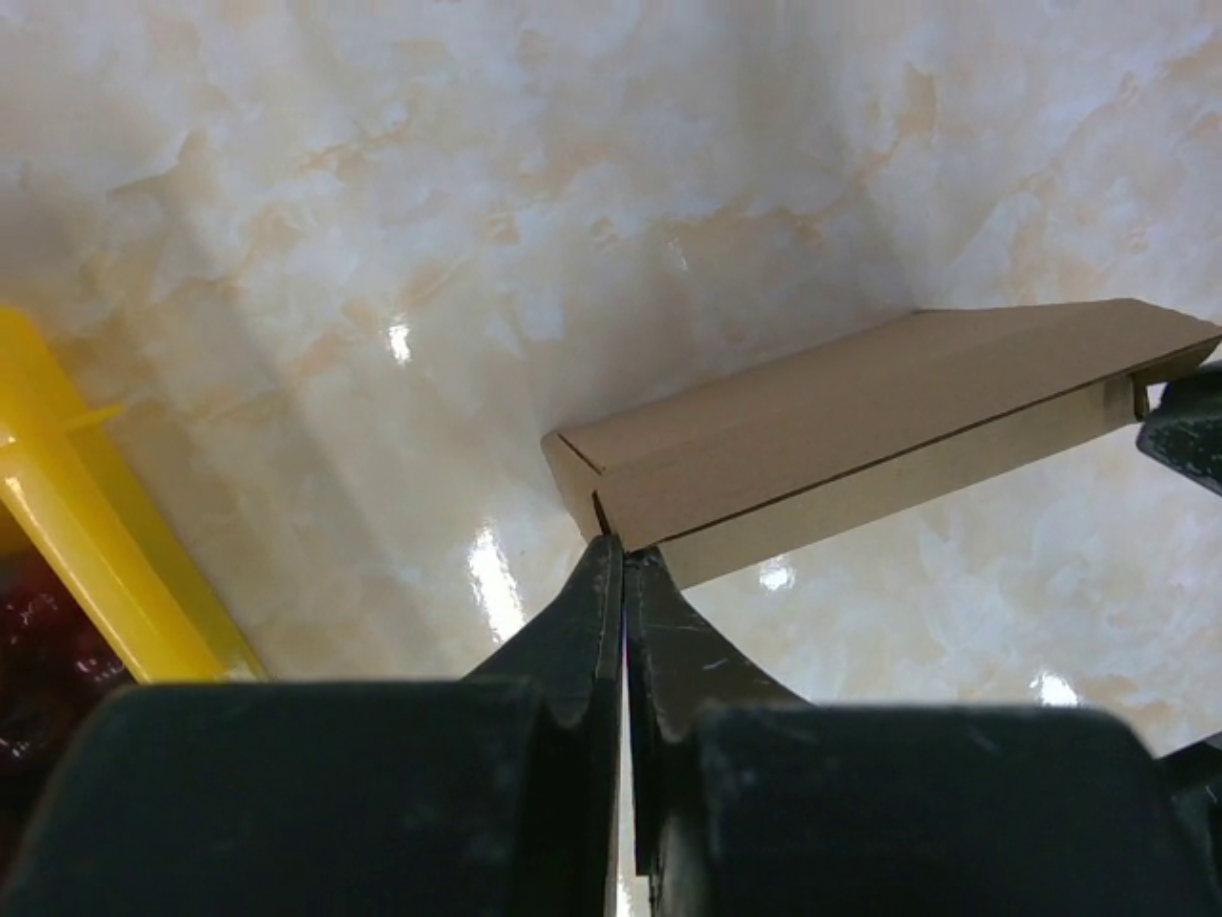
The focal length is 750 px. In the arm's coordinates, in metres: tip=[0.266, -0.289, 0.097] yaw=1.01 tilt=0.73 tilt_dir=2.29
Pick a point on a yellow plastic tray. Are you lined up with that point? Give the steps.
Yellow plastic tray: at (73, 501)
Going straight down, the gripper lands at: (569, 486)
Gap right in the picture ≈ -0.107 m
Gap up in the picture ≈ 0.012 m (as if seen from straight overhead; perspective puts the point's pixel below the landing spot)
Picture right, in the arm's axes = (cos(yaw), sin(yaw)) = (cos(1.01), sin(1.01)) = (0.532, 0.847)
Picture up, in the arm's axes = (-sin(yaw), cos(yaw)) = (-0.847, 0.532)
Move = gap right × picture right + gap up × picture up = -0.107 × (0.532, 0.847) + 0.012 × (-0.847, 0.532) = (-0.067, -0.084) m
New position = tip + move = (0.266, -0.289) + (-0.067, -0.084) = (0.199, -0.373) m
Length of the move = √((-0.067)² + (-0.084)²) = 0.107 m
Lined up (within 0.02 m)? 0.107 ≥ 0.02, so no
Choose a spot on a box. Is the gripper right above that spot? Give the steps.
Box: at (778, 457)
Going straight down, the gripper lands at: (569, 486)
Gap right in the picture ≈ 0.029 m
Gap up in the picture ≈ 0.020 m
Picture right, in the arm's axes = (cos(yaw), sin(yaw)) = (cos(1.01), sin(1.01)) = (0.532, 0.847)
Picture up, in the arm's axes = (-sin(yaw), cos(yaw)) = (-0.847, 0.532)
Move = gap right × picture right + gap up × picture up = 0.029 × (0.532, 0.847) + 0.020 × (-0.847, 0.532) = (-0.002, 0.035) m
New position = tip + move = (0.266, -0.289) + (-0.002, 0.035) = (0.264, -0.254) m
Length of the move = √((-0.002)² + 0.035²) = 0.035 m
Lined up (within 0.02 m)? 0.035 ≥ 0.02, so no
